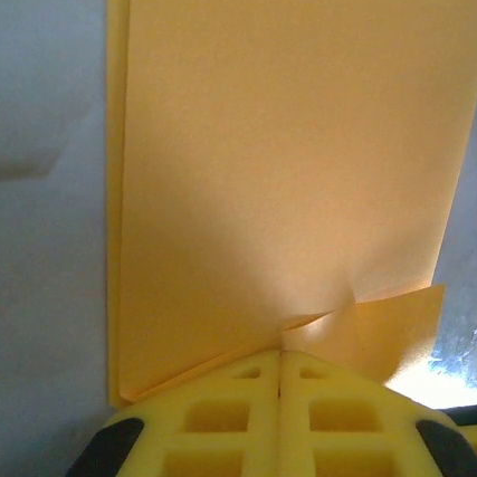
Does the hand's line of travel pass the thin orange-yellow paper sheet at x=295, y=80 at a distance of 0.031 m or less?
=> No
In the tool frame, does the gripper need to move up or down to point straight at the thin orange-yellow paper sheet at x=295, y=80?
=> Up
